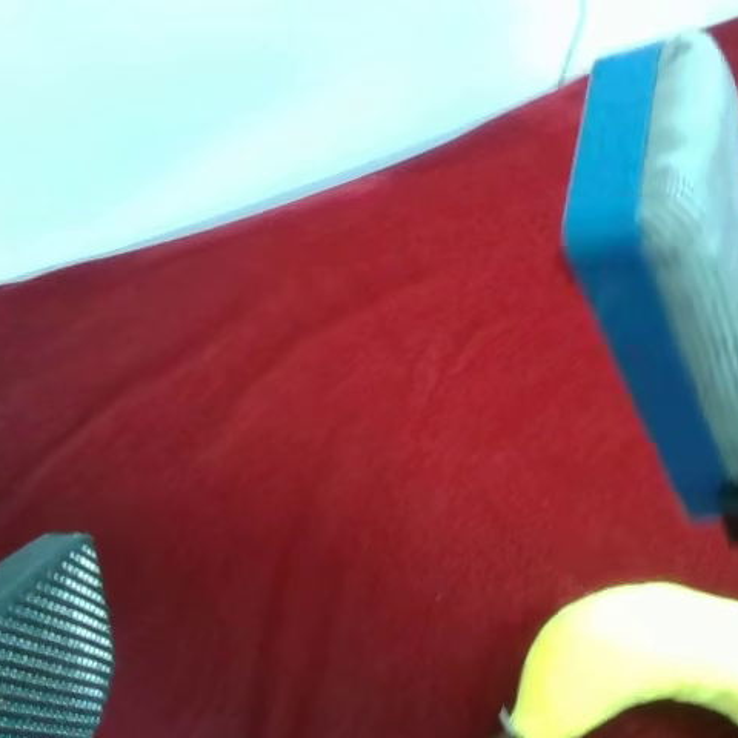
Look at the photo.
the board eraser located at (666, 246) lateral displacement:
right by 3.3 centimetres
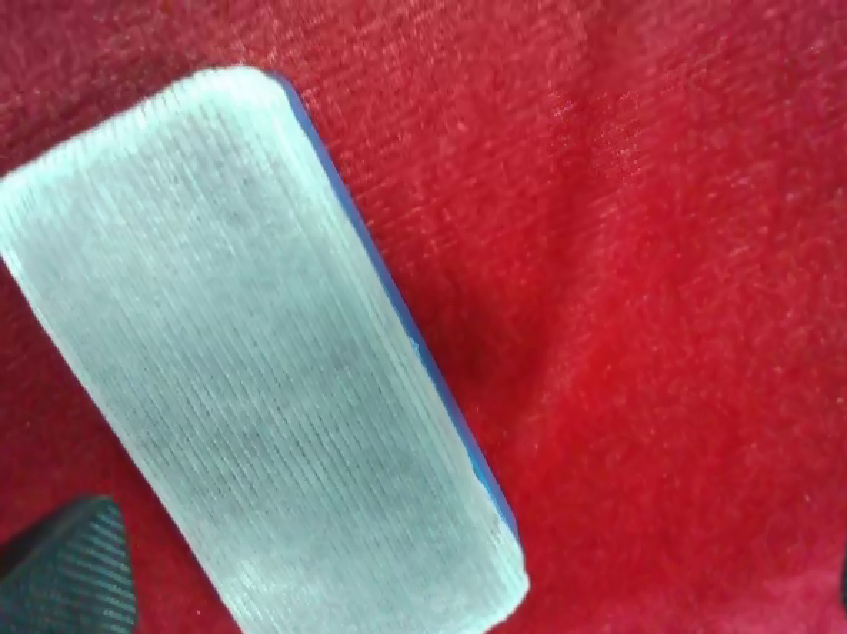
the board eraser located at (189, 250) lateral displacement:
left by 4.7 centimetres
